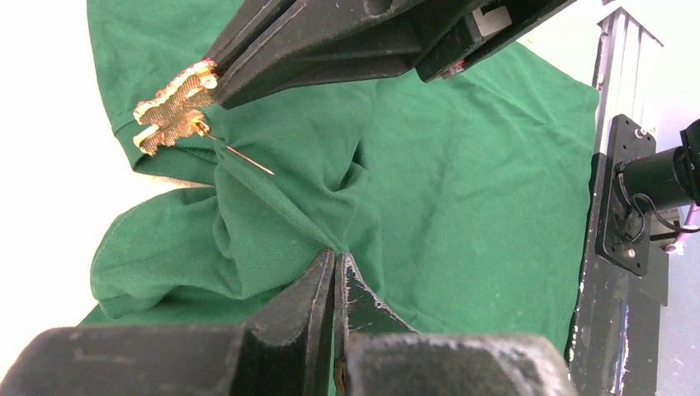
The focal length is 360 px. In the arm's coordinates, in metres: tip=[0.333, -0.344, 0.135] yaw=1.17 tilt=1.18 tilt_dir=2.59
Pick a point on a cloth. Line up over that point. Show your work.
Cloth: at (428, 181)
Going straight down, the gripper lands at: (287, 281)
Offset right in the picture ~ 0.121 m
Offset up in the picture ~ 0.093 m
Picture right, in the arm's axes = (cos(yaw), sin(yaw)) = (cos(1.17), sin(1.17)) = (0.390, 0.921)
Picture up, in the arm's axes = (-sin(yaw), cos(yaw)) = (-0.921, 0.390)
Move = offset right * picture right + offset up * picture up = 0.121 * (0.390, 0.921) + 0.093 * (-0.921, 0.390) = (-0.038, 0.148) m
Goal = tip + move = (0.333, -0.344) + (-0.038, 0.148) = (0.295, -0.196) m
Distance to move = sqrt((-0.038)**2 + 0.148**2) = 0.153 m
Lined up before the move (within 0.02 m)? 0.153 >= 0.02, so no
